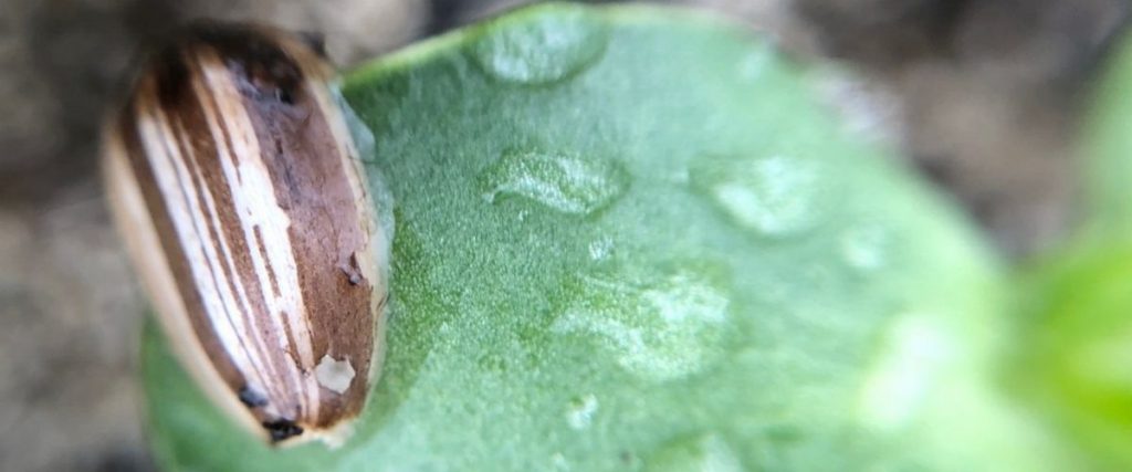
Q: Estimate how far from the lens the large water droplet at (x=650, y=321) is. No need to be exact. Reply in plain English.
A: Depth: 5cm.
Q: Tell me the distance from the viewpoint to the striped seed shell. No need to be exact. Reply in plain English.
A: Somewhere near 4cm.
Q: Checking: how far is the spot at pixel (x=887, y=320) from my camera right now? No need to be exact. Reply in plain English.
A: Roughly 5cm from the viewpoint.
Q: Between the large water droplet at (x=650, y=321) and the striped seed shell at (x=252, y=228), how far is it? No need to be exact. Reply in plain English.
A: Looks like 1cm.
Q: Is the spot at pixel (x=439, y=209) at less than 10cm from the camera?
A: yep
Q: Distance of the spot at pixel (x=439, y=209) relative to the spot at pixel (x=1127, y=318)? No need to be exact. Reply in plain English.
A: My estimate is 2cm.
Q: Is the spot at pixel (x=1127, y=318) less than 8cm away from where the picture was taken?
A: yep
